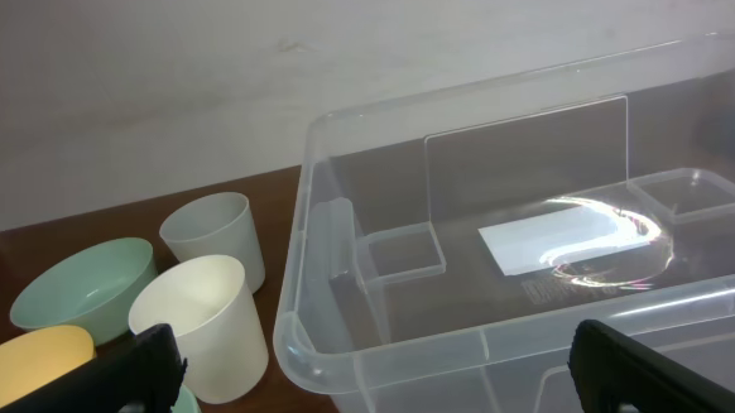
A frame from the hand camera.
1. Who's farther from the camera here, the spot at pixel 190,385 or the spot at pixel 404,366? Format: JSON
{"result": "spot at pixel 190,385"}
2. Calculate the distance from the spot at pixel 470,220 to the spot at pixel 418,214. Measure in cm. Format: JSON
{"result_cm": 5.4}
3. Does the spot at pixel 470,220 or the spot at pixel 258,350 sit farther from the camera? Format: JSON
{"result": "spot at pixel 470,220"}
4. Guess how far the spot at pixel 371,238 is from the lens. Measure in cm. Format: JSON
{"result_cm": 40.6}
